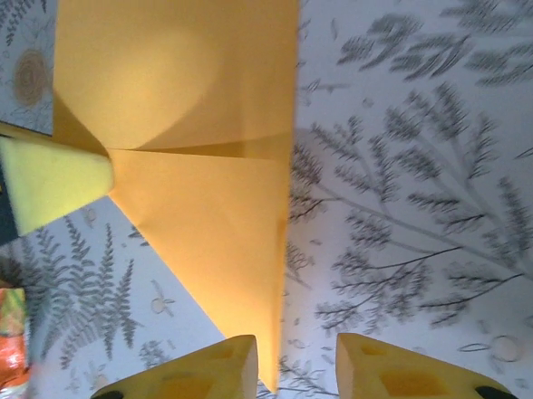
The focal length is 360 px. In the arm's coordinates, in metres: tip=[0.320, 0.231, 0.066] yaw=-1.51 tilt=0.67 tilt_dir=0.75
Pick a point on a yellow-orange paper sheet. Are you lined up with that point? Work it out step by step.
Yellow-orange paper sheet: pixel (174, 90)
Spot straight below the gripper: (356, 311)
Error right in the image ~ -0.081 m
Error up in the image ~ 0.102 m
Image right, in the arm's axes = (cos(yaw), sin(yaw)) = (cos(-1.51), sin(-1.51)) = (0.061, -0.998)
Image up, in the arm's axes = (-sin(yaw), cos(yaw)) = (0.998, 0.061)
Move = error right * image right + error up * image up = -0.081 * (0.061, -0.998) + 0.102 * (0.998, 0.061) = (0.097, 0.087) m
Target = tip + move = (0.320, 0.231) + (0.097, 0.087) = (0.417, 0.318) m
Distance to move = sqrt(0.097**2 + 0.087**2) = 0.130 m
Lined up (within 0.02 m)? 0.130 >= 0.02, so no
